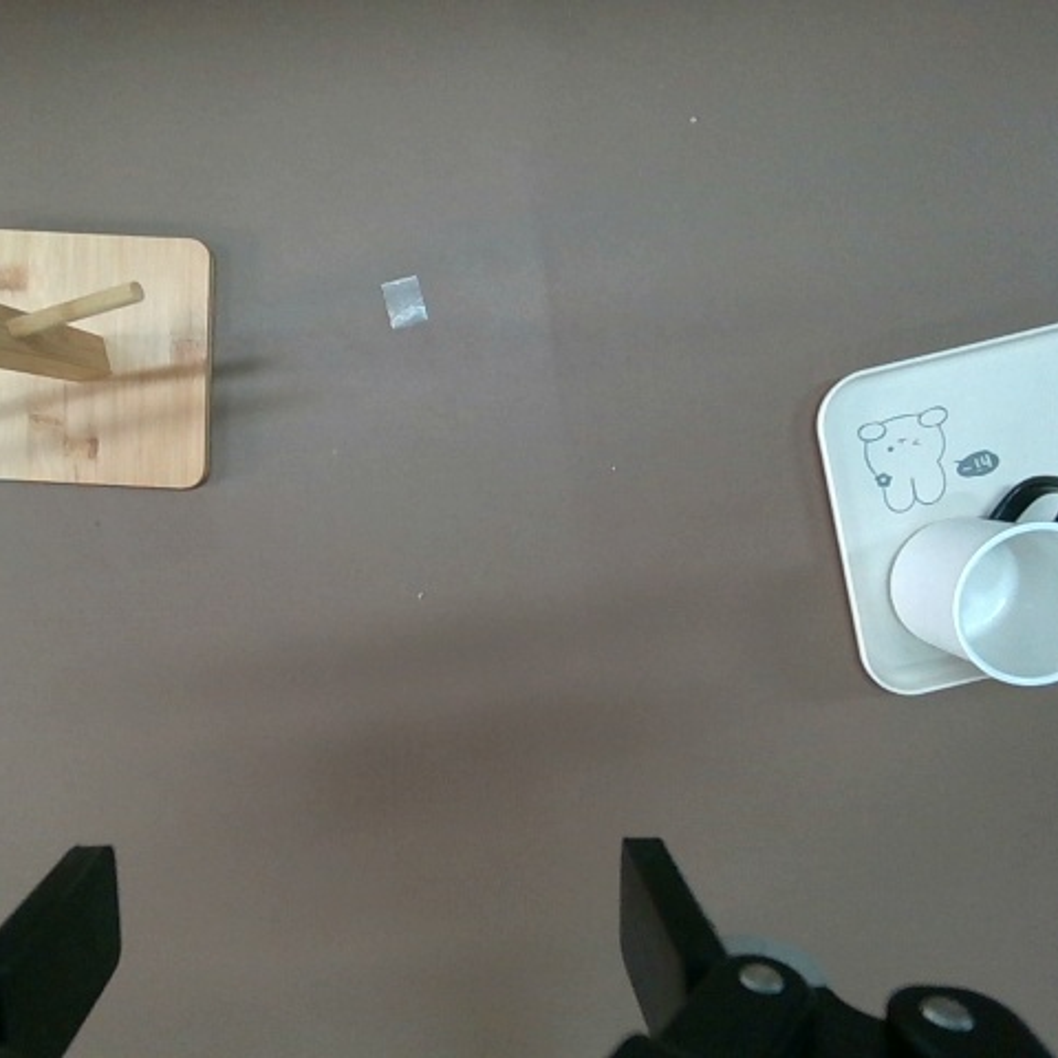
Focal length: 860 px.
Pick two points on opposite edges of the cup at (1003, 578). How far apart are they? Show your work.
Real span ≈ 10.3 cm
Endpoints: (976, 518), (1052, 682)
Span in pixels = sqrt((1052 - 976)^2 + (682 - 518)^2) = 181 px
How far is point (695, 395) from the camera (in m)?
0.556
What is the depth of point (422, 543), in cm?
56.6
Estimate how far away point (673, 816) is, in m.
0.580
